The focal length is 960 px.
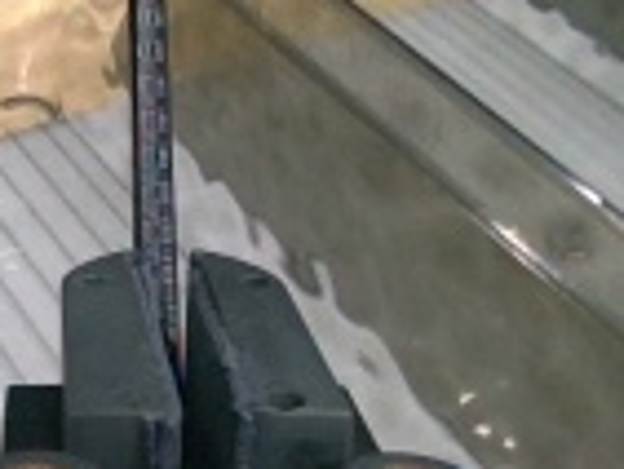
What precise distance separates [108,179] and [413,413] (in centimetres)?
11.0

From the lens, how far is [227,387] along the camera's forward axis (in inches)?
3.23

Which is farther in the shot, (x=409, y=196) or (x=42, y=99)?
(x=42, y=99)

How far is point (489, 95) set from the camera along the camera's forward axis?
0.350 metres

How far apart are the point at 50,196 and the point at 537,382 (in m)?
0.139

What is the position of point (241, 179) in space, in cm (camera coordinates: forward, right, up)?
(23.2, -1.7, 1.3)

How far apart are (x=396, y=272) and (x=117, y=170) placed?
0.338 feet

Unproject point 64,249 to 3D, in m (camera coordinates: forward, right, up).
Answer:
(0.247, -0.065, -0.004)

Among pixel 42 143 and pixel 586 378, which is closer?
pixel 586 378

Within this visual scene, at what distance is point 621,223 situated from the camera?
18.7 cm

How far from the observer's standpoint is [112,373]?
0.082m

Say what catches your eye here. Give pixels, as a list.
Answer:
- thin dark chopstick (152, 33)

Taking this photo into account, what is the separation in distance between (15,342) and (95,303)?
14.1 centimetres

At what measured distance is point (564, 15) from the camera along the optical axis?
1.238 feet

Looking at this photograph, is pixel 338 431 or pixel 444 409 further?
pixel 444 409

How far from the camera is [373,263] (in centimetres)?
20.7

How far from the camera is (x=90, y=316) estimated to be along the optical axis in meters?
0.091

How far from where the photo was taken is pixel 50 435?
0.267ft
